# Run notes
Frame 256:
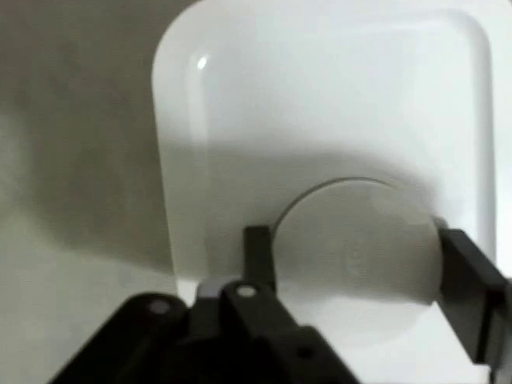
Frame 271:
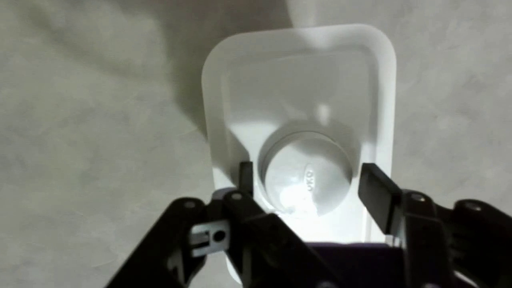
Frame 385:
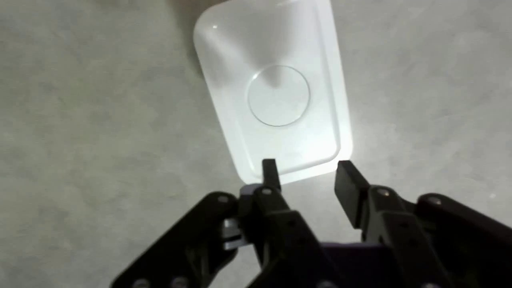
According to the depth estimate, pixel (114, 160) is 44.4 cm from the camera.
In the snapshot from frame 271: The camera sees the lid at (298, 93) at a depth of 17.0 cm.
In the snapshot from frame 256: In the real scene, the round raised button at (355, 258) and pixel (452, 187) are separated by 3.8 cm, point to point.
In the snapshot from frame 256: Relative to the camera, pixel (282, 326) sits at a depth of 10.4 cm.
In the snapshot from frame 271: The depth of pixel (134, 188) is 34.1 cm.
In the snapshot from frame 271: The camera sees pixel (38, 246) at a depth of 35.1 cm.
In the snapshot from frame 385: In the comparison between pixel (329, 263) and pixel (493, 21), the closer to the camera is pixel (329, 263).
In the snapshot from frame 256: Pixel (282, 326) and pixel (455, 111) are 9.6 cm apart.
